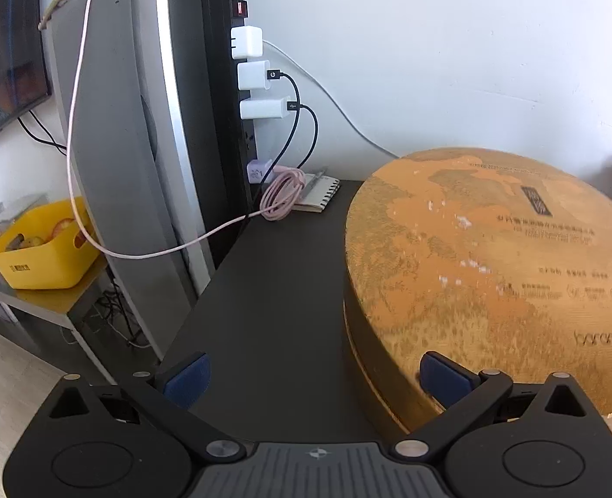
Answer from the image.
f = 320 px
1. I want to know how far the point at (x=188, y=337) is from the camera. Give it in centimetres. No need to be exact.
30 cm.
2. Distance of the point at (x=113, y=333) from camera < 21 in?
No.
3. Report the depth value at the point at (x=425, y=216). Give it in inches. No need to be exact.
10 in.
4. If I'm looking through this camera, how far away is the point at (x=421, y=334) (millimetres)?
166 mm.
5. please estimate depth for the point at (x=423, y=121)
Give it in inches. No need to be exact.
19 in.
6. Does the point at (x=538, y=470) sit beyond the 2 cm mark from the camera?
Yes.
